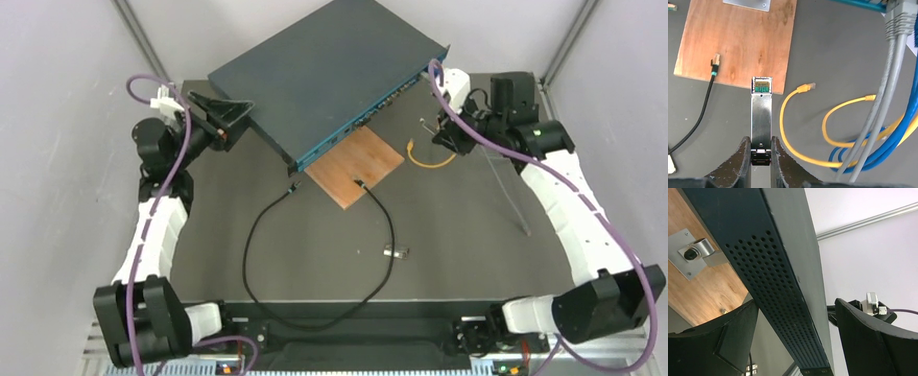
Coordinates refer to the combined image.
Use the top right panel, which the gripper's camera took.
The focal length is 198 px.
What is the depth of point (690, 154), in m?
0.382
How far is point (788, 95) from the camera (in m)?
0.397
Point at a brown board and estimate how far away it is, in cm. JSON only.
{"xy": [737, 36], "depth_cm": 41.0}
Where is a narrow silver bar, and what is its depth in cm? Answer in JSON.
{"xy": [761, 112], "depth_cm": 12.3}
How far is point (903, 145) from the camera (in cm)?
43.8
